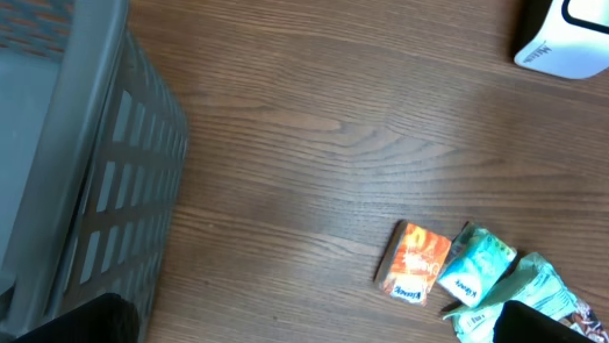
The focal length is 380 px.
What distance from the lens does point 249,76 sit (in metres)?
0.410

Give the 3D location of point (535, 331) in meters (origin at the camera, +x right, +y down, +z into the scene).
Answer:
(0.049, 0.034, 0.078)

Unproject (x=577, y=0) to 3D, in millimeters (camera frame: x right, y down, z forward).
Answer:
(255, -160, 349)

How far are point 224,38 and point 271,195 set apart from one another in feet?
0.577

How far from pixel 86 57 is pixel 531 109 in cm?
43.8

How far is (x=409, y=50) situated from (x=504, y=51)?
0.108 m

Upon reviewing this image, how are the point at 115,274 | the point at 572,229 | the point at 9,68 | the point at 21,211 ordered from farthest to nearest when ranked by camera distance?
the point at 572,229 > the point at 9,68 > the point at 115,274 > the point at 21,211

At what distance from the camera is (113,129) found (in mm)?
181

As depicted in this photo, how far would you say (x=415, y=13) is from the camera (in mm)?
418

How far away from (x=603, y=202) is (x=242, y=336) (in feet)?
1.394

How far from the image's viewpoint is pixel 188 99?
40.7 centimetres

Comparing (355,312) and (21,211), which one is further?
(355,312)

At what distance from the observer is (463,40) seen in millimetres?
418

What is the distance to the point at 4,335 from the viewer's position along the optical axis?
118 millimetres

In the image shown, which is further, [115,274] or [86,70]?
[115,274]

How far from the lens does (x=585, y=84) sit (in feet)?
1.371

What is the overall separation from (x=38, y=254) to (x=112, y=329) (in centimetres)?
4.7

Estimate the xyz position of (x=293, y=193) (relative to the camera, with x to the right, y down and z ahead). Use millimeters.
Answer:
(-12, 24, 404)

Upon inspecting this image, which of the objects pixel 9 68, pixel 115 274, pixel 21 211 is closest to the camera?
pixel 21 211

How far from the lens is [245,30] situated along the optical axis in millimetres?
412

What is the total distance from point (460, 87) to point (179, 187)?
323 mm

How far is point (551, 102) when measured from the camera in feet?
1.364

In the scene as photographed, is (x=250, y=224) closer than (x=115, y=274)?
No
